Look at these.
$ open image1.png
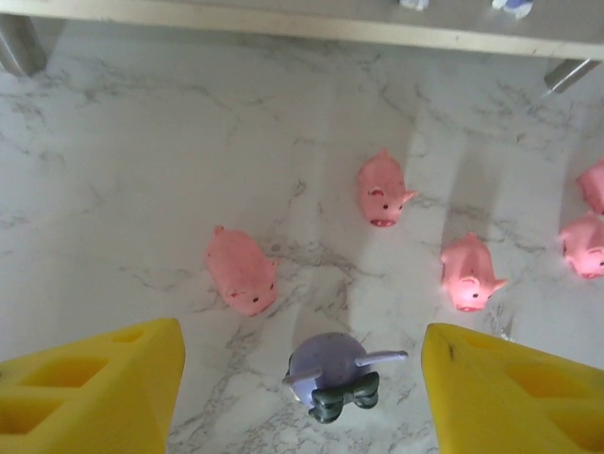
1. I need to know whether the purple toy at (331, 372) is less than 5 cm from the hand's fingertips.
No.
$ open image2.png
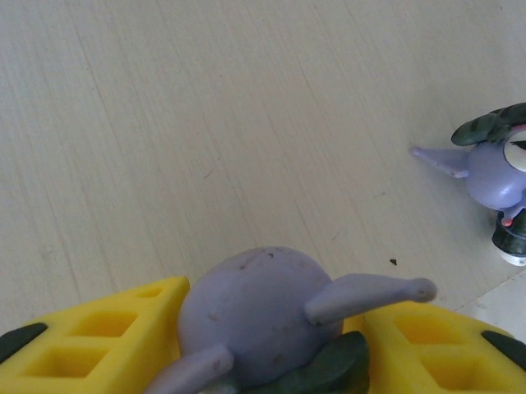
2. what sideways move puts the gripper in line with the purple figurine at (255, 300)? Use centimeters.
Left: 0.2 cm.
